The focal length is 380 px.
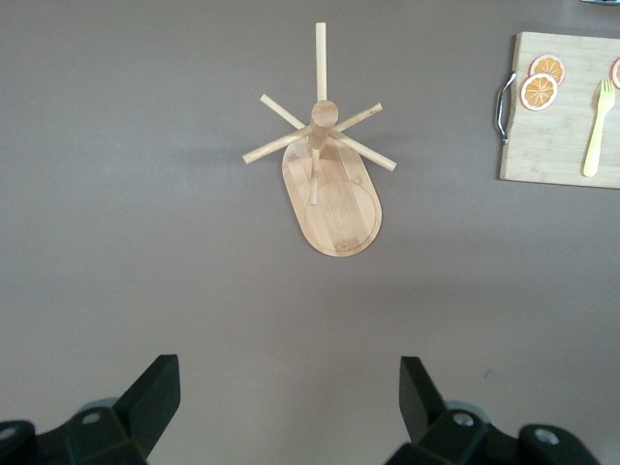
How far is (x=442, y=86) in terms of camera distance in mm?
623

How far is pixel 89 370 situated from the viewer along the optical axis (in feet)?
2.14

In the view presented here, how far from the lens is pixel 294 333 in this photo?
66.1 cm

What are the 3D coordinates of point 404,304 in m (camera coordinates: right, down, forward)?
(0.161, 0.120, 0.662)

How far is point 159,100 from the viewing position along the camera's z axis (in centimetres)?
60.8

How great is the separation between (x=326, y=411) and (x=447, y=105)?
0.58m

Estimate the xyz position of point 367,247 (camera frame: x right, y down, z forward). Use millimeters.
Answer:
(94, 19, 648)

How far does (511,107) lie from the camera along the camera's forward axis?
0.62 m

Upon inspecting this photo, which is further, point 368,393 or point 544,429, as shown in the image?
point 368,393

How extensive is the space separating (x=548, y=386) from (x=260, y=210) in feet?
2.03

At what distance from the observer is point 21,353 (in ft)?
2.12

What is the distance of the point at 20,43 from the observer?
590 mm

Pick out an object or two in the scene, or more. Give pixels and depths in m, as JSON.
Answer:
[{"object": "light wooden mug tree", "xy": [328, 174], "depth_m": 0.622}]

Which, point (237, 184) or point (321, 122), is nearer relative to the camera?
point (321, 122)

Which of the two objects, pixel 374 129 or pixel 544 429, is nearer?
pixel 544 429

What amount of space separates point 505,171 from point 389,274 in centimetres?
26.0

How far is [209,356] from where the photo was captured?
660 mm

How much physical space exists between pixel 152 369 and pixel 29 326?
670mm
